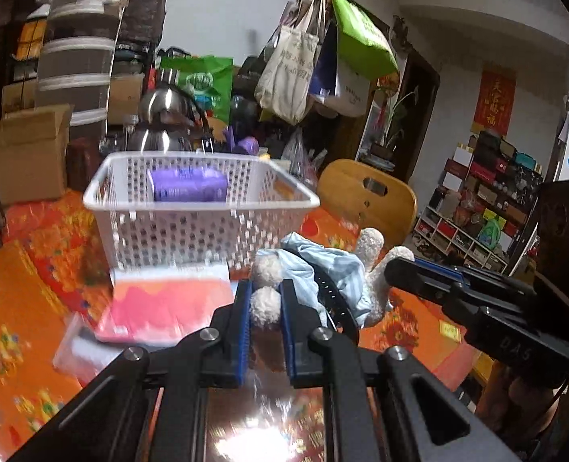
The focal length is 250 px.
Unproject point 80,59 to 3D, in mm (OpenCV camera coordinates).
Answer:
(-483, -418, 329)

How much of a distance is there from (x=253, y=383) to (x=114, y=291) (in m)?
0.176

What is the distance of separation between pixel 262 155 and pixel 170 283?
638 millimetres

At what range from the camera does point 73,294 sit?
0.228m

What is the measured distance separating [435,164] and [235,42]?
287.9 cm

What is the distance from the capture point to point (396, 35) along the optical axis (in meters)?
1.753

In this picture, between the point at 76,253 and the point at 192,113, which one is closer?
the point at 76,253

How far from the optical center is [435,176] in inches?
112.16

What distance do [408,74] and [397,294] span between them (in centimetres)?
291.7

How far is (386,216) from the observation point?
32.06 inches

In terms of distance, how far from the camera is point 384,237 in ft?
2.688

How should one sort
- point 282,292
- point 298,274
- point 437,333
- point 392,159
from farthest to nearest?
1. point 392,159
2. point 437,333
3. point 298,274
4. point 282,292

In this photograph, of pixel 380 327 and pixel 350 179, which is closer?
pixel 380 327

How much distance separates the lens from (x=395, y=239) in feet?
2.529

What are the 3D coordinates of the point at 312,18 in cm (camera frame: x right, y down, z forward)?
(13.8, -86.8, 73.6)

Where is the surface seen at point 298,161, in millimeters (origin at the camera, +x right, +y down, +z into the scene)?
(63, -299, 1034)

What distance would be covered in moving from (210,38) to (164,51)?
0.992 feet

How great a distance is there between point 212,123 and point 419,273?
113.8cm

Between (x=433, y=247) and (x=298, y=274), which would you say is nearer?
(x=298, y=274)

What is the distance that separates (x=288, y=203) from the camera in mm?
314

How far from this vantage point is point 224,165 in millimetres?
453

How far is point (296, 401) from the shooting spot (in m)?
0.212

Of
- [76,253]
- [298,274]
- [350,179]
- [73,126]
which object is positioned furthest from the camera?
[350,179]
